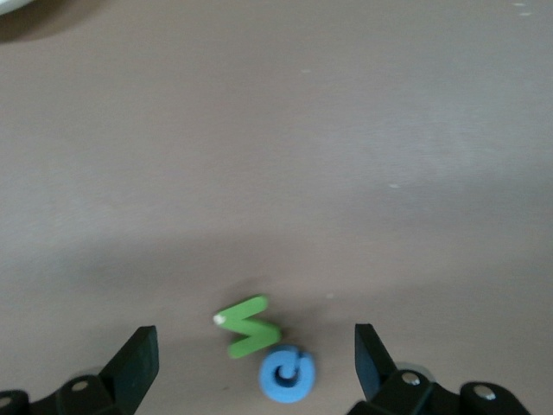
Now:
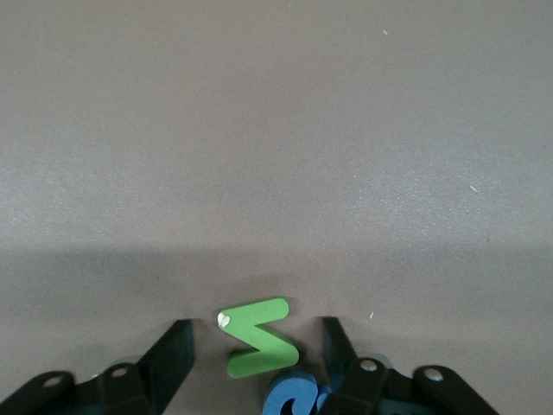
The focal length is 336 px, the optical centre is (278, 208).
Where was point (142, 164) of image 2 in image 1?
[136, 212]
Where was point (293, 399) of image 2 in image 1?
[280, 366]
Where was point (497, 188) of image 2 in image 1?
[414, 181]
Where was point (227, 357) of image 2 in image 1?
[227, 343]
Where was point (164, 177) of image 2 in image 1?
[155, 219]
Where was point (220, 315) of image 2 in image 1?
[216, 316]
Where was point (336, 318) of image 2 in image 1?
on the gripper
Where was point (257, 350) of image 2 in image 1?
[248, 336]
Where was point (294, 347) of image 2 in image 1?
[276, 329]
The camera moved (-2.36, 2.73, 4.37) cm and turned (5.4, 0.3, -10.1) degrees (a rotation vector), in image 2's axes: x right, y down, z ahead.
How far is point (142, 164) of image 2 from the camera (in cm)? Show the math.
Match in image 1: (136, 212)
Lens distortion: small
With the camera's turn undone = (136, 212) rotated by (-5.4, -0.3, 10.1) degrees = (132, 218)
Shift in y = 218 − 164 = 54 px
Pixels from centre = 218 − 208 = 10 px
Depth = (focal length × move down − pixels from centre × move ahead) ÷ shift = (336 × 2.73 − 10 × 4.37) ÷ 54 = (917.28 − 43.7) ÷ 54 = 873.58 ÷ 54 = 16.2 cm
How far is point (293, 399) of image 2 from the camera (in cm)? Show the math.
Match in image 1: (280, 366)
Lens distortion: small
With the camera's turn undone = (280, 366) rotated by (-5.4, -0.3, 10.1) degrees = (246, 404)
Shift in x = 246 − 293 = -47 px
Pixels from centre = 246 − 278 = -32 px
Depth = (focal length × move right − pixels from centre × move ahead) ÷ shift = (336 × (-2.36) − (-32) × 4.37) ÷ (-47) = (-792.96 − (-139.84)) ÷ (-47) = -653.12 ÷ (-47) = 13.9 cm
